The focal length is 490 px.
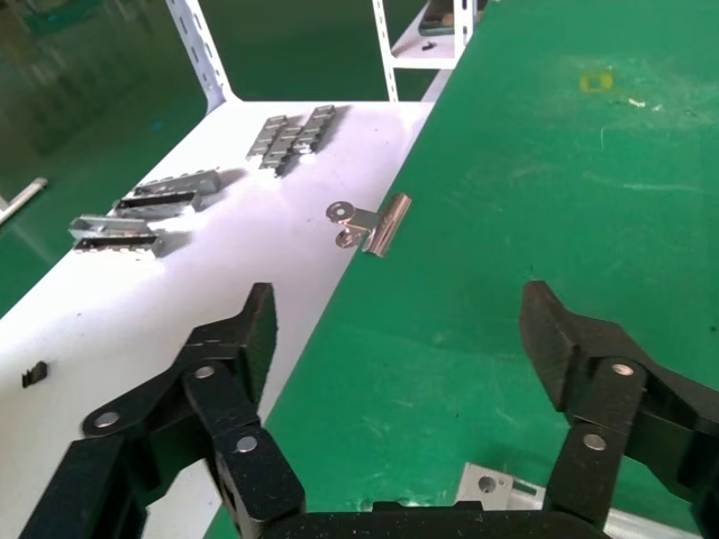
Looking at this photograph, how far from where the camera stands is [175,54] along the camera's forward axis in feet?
10.695

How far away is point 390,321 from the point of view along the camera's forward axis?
0.342 metres

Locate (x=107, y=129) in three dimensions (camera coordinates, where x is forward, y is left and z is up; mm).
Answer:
(2664, 1371, 761)

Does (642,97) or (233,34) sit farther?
(233,34)

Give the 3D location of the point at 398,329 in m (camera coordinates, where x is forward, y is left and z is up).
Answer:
(0.336, -0.027, -0.041)

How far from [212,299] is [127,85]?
119.00 inches

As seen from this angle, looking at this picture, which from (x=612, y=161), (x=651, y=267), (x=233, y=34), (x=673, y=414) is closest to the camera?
(x=673, y=414)

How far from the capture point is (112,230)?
2.178 feet

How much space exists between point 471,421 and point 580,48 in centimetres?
47.5

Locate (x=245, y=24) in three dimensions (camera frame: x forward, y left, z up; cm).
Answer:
(335.6, 78.0, 168.0)

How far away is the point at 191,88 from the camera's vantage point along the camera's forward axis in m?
2.837

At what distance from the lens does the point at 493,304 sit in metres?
0.335

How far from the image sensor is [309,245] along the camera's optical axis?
57.6 centimetres

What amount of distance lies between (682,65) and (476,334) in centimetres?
39.4

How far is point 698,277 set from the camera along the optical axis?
31.9cm

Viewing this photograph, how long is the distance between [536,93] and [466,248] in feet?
0.772

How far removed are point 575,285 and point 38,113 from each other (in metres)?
3.533

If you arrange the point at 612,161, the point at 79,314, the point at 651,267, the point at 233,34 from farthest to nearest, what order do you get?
the point at 233,34, the point at 79,314, the point at 612,161, the point at 651,267

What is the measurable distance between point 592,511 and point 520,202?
0.350m

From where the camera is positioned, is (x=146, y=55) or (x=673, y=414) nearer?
(x=673, y=414)

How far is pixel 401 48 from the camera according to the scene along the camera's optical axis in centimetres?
162.3

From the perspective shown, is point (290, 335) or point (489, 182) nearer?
point (489, 182)

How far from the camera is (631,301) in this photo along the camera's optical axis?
31.6 cm
